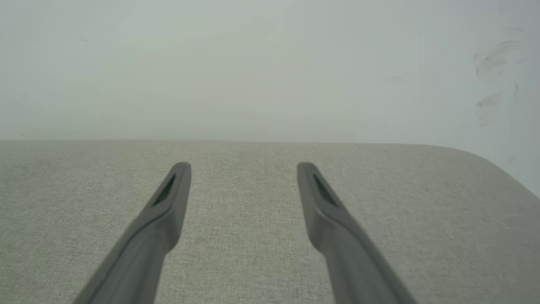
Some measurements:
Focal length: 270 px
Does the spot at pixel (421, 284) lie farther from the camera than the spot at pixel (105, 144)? No.
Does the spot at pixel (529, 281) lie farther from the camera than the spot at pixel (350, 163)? No.
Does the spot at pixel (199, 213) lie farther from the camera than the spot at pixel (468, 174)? No.
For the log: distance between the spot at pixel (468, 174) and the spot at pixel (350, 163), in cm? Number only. 16.1
